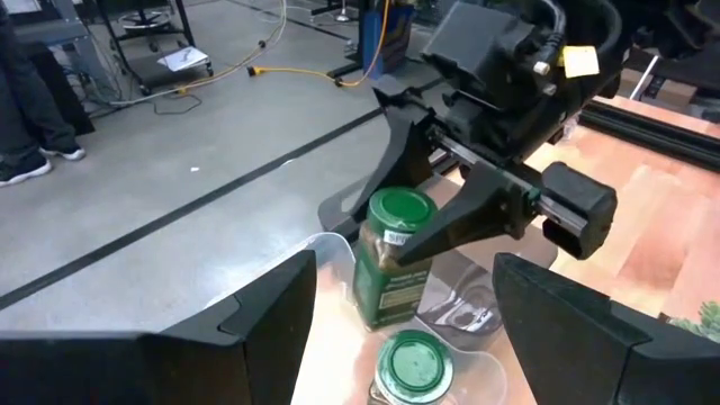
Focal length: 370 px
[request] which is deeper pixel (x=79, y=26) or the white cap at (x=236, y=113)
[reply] No white cap visible
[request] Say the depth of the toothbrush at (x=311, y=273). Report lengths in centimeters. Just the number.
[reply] No toothbrush visible
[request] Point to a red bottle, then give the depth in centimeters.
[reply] Not in this picture
